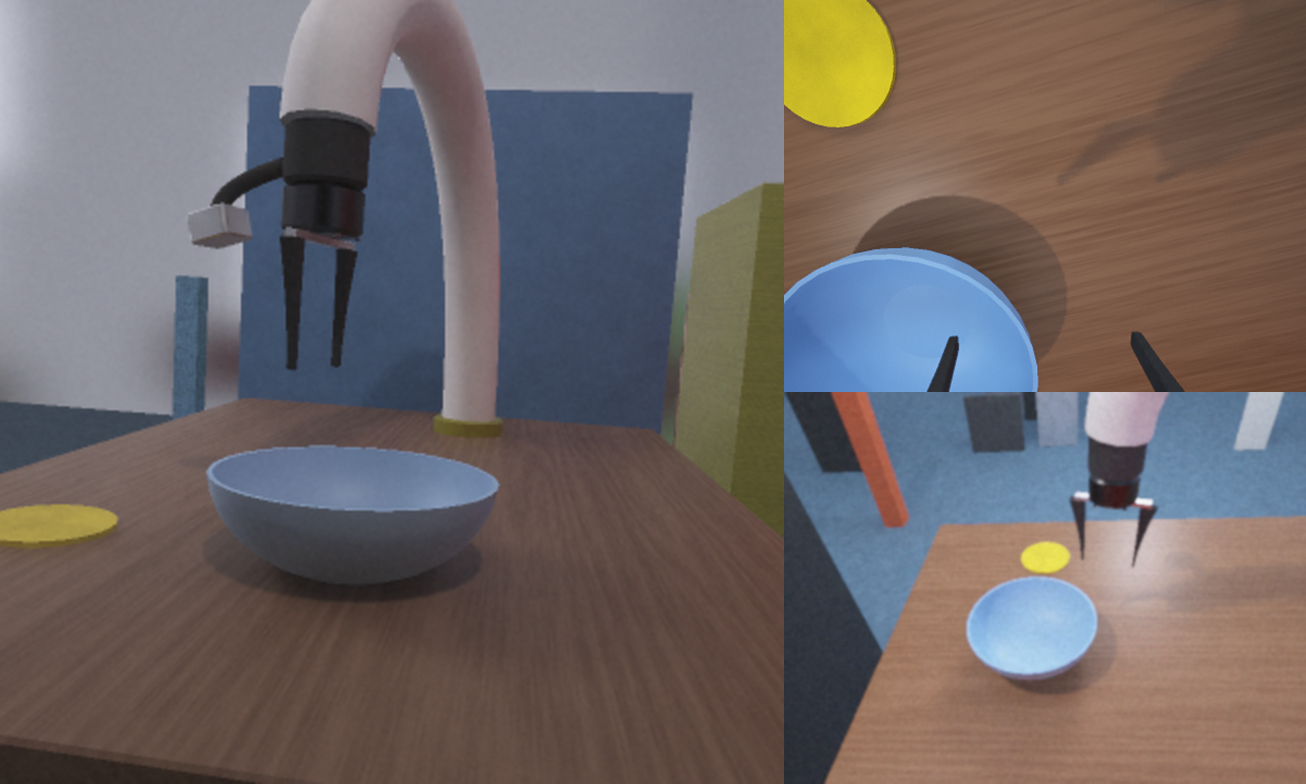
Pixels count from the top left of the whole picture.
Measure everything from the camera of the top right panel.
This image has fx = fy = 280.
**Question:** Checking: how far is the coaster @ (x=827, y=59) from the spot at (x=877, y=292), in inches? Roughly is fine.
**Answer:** 7 in

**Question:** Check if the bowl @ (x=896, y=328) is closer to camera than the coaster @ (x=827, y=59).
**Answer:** no

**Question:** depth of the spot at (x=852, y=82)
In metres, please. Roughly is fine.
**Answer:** 0.17 m

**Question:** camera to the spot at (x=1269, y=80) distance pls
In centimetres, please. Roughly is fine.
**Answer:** 20 cm

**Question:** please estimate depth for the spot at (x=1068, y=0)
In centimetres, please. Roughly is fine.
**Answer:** 17 cm

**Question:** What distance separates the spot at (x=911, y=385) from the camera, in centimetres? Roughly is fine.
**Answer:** 22 cm

